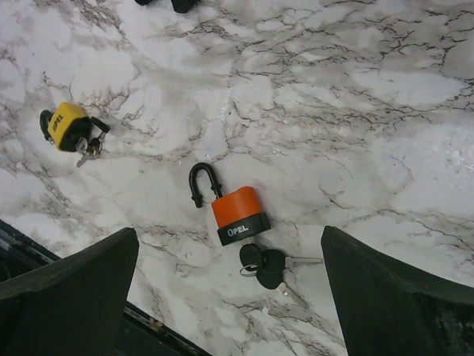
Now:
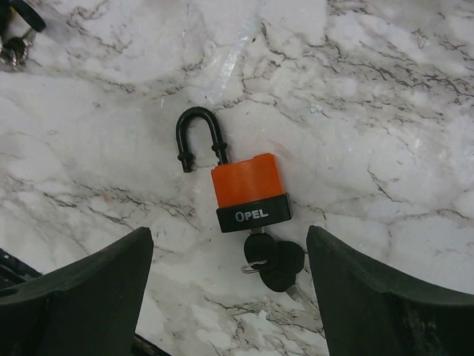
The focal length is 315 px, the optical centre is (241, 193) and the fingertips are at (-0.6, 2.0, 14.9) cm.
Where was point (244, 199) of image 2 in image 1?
[232, 220]
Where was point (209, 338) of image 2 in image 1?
[229, 334]
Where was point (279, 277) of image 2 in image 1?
[270, 277]
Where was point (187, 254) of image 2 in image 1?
[207, 267]
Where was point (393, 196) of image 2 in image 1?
[342, 204]
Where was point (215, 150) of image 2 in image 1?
[213, 190]
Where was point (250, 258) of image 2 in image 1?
[244, 263]
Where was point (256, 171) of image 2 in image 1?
[239, 199]
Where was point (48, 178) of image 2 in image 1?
[116, 224]
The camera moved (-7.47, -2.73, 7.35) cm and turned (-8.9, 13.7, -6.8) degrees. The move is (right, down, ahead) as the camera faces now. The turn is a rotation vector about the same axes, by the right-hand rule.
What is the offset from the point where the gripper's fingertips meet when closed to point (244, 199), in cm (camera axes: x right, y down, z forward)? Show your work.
Match in image 1: (232, 220)
Lens distortion: small
Without the rotation = (232, 220) rotated by (8.9, -13.7, 6.8) degrees = (154, 165)
Shift in x = 154 − 244 = -90 px
Pixels from centre = 154 − 241 = -87 px
Depth = (focal length × move right − pixels from centre × move ahead) / shift = (315 × (-7.47) − (-87) × 7.35) / (-90) = (-2353.05 − (-639.45)) / (-90) = -1713.6 / (-90) = 19.0 cm
Right of the camera = (x − centre x) × depth / focal length = (244 − 241) × 19.0 / 315 = 0.2 cm
Down from the camera = (y − centre y) × depth / focal length = (199 − 193) × 19.0 / 315 = 0.4 cm
Offset = (right, down, depth) − fingertips = (0.2, 0.4, 19.0) − (-0.6, 2.0, 14.9) = (0.8, -1.6, 4.1) cm
Between the fingers? no
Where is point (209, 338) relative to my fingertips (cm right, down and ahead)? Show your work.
Match in image 1: (229, 334)
Lens distortion: small
Without the rotation = (229, 334) rotated by (8.9, -13.7, 6.8) degrees = (140, 277)
Shift in x = 140 − 209 = -69 px
Pixels from centre = 140 − 241 = -101 px
Depth = (focal length × move right − pixels from centre × move ahead) / shift = (315 × (-7.47) − (-101) × 7.35) / (-69) = (-2353.05 − (-742.35)) / (-69) = -1610.7 / (-69) = 23.3 cm
Right of the camera ≈ -2.5 cm
Down from the camera ≈ 10.8 cm
Offset = (right, down, depth) − fingertips = (-2.5, 10.8, 23.3) − (-0.6, 2.0, 14.9) = (-1.9, 8.8, 8.4) cm
Between the fingers? no
